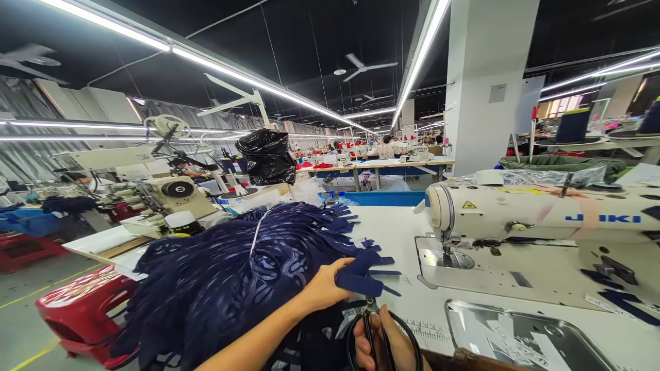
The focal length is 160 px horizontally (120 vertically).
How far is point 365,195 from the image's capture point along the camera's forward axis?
100.5 centimetres

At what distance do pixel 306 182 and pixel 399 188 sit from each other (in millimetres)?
1325

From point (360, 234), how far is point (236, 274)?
35.2cm

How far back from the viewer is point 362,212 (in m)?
0.727

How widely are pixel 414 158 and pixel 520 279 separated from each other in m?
1.923

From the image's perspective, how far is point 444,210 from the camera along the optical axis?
29.5 centimetres

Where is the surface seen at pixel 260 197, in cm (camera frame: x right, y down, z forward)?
(-50.0, 9.8, 105.9)

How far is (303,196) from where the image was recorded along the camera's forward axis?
94.7 cm

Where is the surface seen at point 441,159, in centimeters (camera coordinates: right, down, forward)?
(132.7, -44.6, 209.1)

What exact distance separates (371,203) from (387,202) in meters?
0.096

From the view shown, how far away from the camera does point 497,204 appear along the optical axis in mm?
272

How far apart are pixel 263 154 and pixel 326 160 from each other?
1.898 m

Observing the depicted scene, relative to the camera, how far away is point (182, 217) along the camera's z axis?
1.683ft

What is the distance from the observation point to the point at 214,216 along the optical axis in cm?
63.9

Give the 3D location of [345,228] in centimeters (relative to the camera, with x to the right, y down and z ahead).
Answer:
(2.7, 20.3, 59.0)

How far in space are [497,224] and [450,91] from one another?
308.2 cm

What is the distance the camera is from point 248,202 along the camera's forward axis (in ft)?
3.374

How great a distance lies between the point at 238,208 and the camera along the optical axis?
973mm
